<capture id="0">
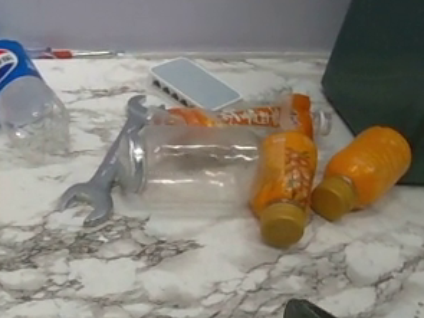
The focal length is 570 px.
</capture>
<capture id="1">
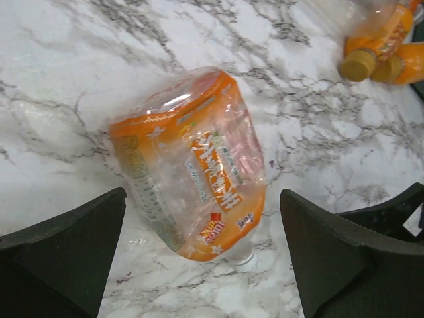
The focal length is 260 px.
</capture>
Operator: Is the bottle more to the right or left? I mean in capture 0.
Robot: Right
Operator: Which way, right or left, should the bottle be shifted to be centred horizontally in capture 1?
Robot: Left
